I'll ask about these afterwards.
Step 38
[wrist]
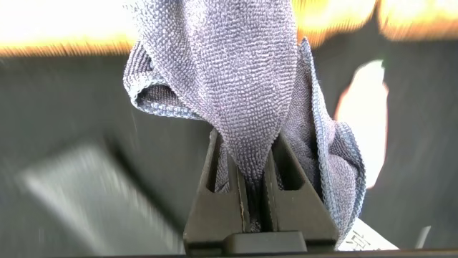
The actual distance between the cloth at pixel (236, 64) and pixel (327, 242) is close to 57 millimetres.
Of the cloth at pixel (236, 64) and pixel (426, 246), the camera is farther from pixel (426, 246).
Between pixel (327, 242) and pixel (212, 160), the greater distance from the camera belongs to pixel (212, 160).
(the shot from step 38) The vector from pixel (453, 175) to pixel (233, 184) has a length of 399 millimetres.
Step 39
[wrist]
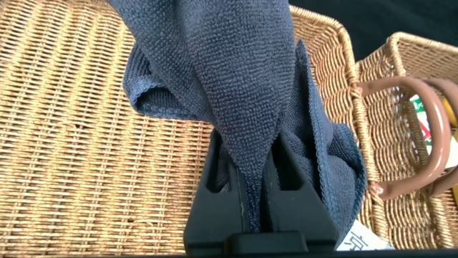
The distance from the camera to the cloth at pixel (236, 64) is 77 millimetres.
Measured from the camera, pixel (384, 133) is 285 millimetres away.
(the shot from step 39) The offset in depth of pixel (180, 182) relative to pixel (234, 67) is 154 millimetres.
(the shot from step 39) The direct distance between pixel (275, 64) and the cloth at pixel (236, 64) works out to 14 millimetres.
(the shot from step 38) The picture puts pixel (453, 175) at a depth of 319 millimetres.
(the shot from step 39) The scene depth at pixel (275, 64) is 81 millimetres.
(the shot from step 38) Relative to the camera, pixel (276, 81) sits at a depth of 79 millimetres.
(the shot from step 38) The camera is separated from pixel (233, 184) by 77 millimetres.
